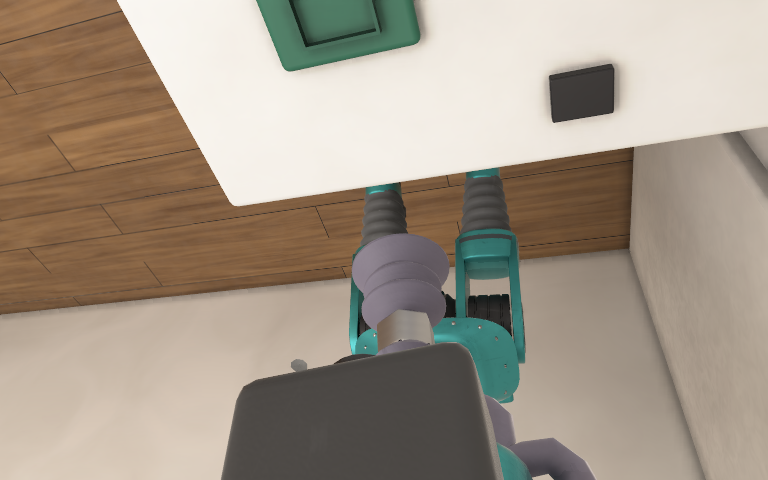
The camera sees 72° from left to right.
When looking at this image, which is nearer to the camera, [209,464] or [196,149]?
[209,464]

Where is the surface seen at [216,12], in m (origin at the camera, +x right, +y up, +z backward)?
(-0.153, 0.208, -0.483)

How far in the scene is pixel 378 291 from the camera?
120 millimetres

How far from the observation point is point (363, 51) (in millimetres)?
476

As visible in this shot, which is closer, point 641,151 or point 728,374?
point 728,374

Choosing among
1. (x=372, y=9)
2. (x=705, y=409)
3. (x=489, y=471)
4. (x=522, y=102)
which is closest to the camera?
(x=489, y=471)

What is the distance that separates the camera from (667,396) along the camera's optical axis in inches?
51.48

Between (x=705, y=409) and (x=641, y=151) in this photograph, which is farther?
(x=641, y=151)

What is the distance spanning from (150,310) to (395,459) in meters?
2.267

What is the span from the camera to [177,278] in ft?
6.755

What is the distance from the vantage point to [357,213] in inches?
68.23

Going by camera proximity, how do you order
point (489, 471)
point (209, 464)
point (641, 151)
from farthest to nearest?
point (209, 464) > point (641, 151) > point (489, 471)

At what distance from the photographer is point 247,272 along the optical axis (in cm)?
198.8

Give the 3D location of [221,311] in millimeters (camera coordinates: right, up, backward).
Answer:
(-612, -269, -1989)

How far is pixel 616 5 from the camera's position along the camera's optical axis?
44.0 cm

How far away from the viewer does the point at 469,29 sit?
46.7 cm

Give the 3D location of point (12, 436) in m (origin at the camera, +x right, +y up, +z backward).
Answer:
(-1.257, -0.665, -1.787)

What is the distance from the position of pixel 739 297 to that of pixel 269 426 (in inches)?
38.19

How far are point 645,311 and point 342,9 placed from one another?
1.371 metres

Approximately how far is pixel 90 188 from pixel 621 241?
1.767 m

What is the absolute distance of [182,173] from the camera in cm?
170.6

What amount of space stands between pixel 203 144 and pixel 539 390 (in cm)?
114.7

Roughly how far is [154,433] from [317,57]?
1531 mm
